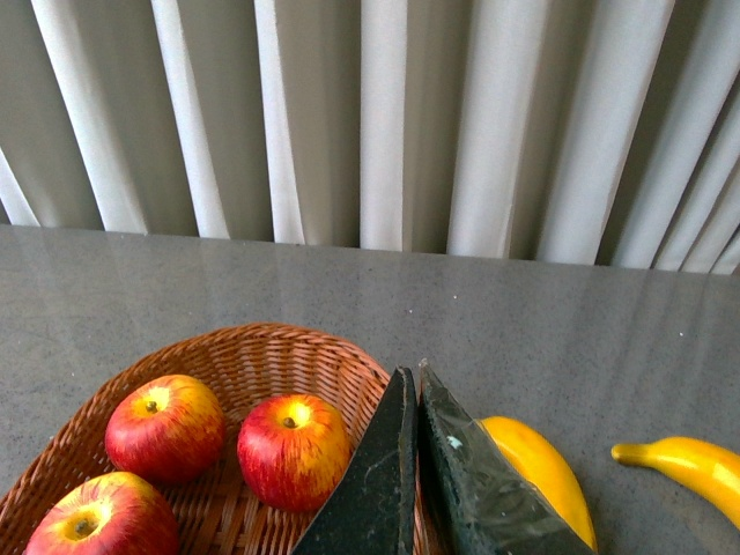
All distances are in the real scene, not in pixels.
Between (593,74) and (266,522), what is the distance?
58.1 centimetres

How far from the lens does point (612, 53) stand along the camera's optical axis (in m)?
0.520

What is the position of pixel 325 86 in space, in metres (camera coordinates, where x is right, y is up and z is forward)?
(-0.055, 0.248, 0.577)

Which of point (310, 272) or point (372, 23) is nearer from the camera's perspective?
point (372, 23)

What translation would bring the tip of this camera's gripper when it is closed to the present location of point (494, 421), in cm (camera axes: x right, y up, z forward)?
(9.2, -9.0, 27.2)

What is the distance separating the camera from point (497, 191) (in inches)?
24.61

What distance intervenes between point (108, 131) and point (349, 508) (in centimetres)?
70.9

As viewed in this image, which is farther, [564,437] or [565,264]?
[565,264]

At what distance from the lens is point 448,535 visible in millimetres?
72

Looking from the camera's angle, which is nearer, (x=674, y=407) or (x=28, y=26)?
(x=674, y=407)

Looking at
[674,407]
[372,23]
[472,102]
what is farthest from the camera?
[472,102]

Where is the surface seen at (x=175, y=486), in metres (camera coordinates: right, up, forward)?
(-0.136, -0.142, 0.320)

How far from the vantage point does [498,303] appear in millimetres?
578

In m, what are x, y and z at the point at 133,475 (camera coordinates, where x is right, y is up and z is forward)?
(-0.142, -0.116, 0.275)

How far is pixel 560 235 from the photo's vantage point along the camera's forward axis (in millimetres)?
664

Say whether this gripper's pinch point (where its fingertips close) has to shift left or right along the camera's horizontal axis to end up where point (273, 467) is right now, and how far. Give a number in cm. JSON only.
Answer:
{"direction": "left", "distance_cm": 6.7}

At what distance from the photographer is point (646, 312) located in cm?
56.4

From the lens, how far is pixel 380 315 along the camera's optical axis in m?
0.553

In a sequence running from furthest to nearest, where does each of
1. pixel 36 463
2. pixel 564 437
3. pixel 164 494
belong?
pixel 564 437 > pixel 164 494 > pixel 36 463

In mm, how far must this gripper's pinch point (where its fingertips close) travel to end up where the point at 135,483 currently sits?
241

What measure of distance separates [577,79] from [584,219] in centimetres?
18.2

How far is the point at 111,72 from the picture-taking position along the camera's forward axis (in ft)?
1.959

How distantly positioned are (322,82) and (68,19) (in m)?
0.308

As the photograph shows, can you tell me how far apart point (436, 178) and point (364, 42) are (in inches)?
8.11

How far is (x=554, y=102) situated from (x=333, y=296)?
0.374 m

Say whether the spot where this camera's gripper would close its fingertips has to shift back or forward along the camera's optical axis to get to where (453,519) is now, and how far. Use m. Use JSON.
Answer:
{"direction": "back", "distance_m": 0.033}

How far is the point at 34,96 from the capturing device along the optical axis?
2.076 ft
